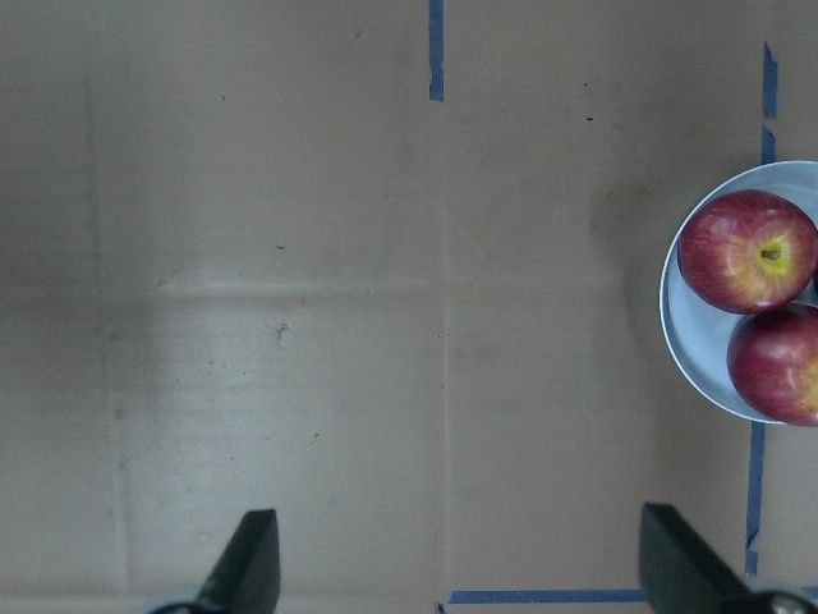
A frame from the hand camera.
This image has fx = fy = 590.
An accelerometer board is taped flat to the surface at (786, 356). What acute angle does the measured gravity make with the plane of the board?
Approx. 48 degrees.
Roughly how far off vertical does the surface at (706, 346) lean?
Approx. 89 degrees.
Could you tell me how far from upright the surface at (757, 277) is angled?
Approx. 87 degrees.
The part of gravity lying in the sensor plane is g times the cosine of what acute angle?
Approx. 84 degrees.
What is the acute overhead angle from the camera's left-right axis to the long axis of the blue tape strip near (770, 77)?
Approx. 87 degrees.
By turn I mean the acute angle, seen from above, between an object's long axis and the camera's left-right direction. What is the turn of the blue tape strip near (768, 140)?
Approx. 87 degrees.
